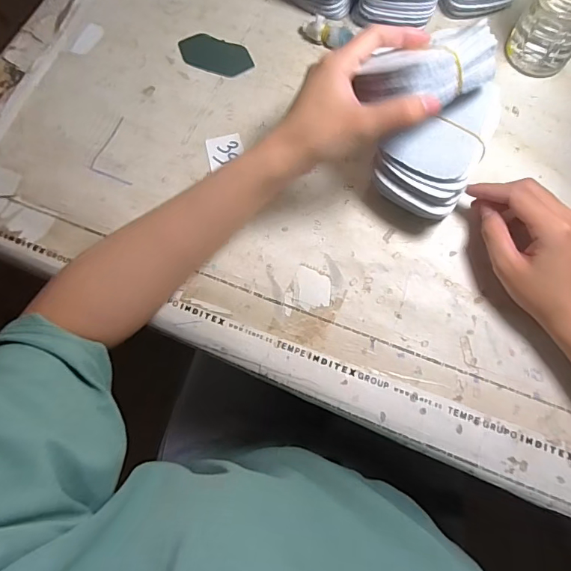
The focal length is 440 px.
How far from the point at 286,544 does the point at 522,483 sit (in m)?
0.196

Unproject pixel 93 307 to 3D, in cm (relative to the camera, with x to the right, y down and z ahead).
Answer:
(-13.5, 1.2, 33.3)

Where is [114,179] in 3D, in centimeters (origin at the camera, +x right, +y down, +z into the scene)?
(-15.3, -9.8, 40.0)

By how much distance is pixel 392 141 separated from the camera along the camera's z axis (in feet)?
1.031

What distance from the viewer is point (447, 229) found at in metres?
0.362

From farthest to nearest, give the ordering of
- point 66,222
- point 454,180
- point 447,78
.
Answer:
point 66,222 > point 454,180 > point 447,78

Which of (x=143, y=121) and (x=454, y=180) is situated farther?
(x=143, y=121)

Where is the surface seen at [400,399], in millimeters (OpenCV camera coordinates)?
(91, 85, 345)

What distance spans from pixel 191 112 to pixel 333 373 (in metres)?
0.270

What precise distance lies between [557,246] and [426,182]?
101 mm

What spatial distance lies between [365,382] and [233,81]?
0.989ft

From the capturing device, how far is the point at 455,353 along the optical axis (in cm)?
34.5

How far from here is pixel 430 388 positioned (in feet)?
1.124

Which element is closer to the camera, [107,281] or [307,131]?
[307,131]

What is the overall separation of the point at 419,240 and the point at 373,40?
16.5 cm

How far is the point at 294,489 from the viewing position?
0.281m

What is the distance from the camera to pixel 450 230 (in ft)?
1.187

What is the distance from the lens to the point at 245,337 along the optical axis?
0.368m

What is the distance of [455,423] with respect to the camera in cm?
33.7

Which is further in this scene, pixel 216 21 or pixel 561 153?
pixel 216 21

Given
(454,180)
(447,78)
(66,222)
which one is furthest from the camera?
(66,222)

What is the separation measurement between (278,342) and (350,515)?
5.26 inches

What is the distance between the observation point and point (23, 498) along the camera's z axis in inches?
9.03
